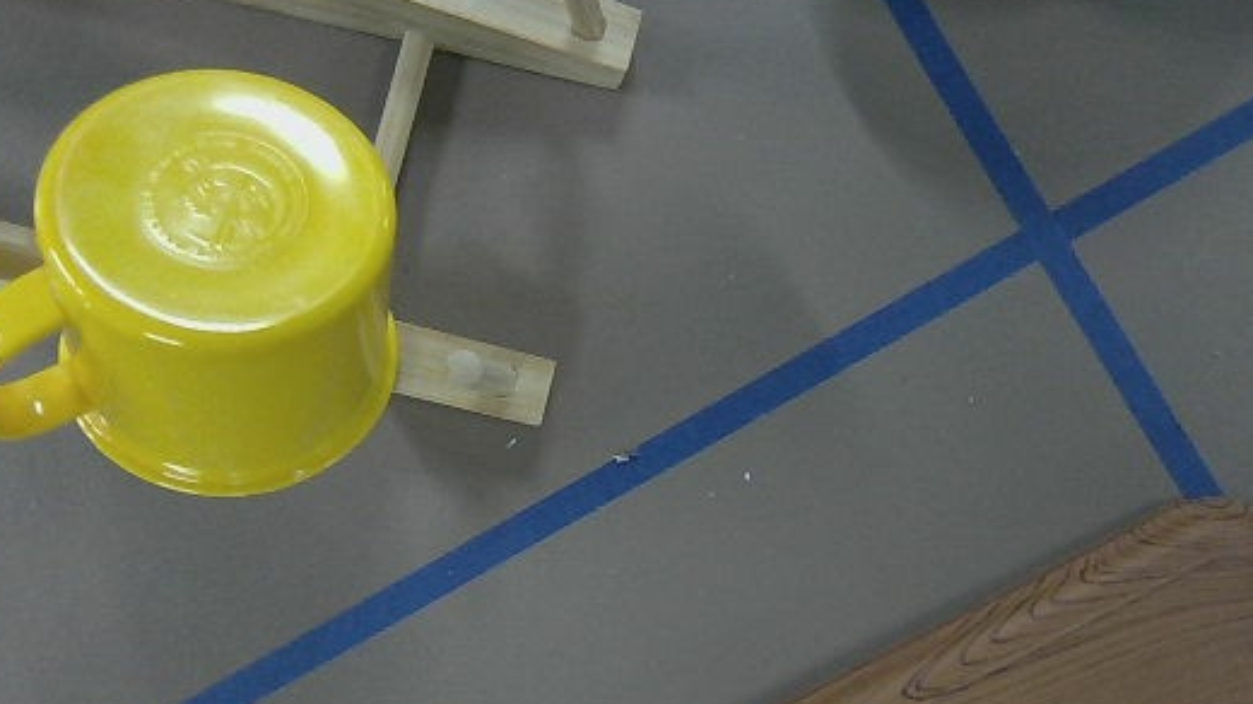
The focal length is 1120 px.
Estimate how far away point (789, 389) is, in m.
0.315
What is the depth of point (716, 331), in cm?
31.7
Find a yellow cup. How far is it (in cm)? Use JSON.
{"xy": [213, 208], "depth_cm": 21.5}
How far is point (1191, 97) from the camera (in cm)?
32.2
